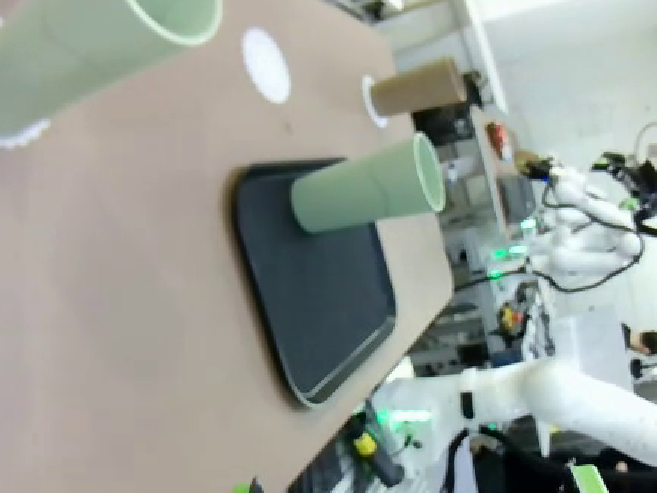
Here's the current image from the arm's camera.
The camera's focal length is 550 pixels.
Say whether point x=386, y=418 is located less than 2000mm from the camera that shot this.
Yes
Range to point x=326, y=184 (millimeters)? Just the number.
607
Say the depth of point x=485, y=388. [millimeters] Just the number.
999
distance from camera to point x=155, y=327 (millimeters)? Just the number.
405
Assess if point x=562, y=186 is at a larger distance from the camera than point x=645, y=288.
No
